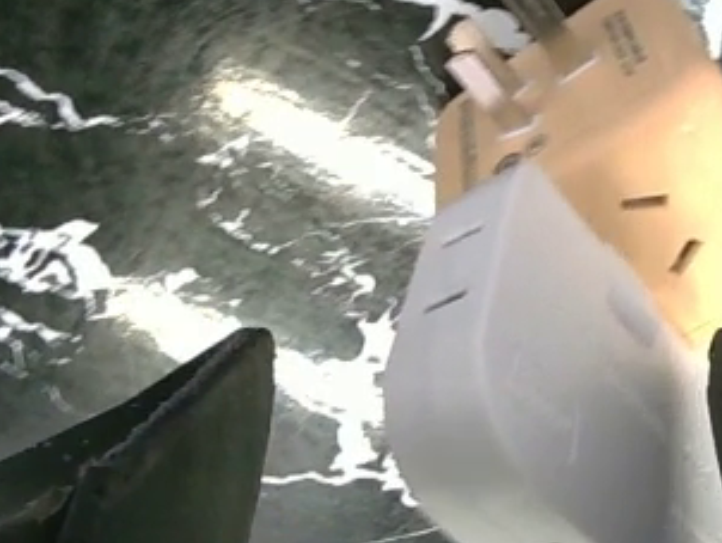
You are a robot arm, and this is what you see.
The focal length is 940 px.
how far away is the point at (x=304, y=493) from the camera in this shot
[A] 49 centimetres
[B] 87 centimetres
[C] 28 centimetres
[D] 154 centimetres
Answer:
[C]
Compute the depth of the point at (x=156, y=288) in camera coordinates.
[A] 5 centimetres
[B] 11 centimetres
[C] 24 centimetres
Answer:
[C]
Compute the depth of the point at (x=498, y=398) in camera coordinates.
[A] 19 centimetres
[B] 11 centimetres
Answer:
[B]
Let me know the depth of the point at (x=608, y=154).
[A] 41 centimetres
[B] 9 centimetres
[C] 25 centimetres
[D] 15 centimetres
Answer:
[D]
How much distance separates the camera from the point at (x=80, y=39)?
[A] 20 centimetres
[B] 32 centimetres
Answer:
[A]
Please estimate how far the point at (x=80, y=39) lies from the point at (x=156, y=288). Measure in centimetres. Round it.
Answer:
6 centimetres
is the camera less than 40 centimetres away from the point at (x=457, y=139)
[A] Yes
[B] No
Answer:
[A]
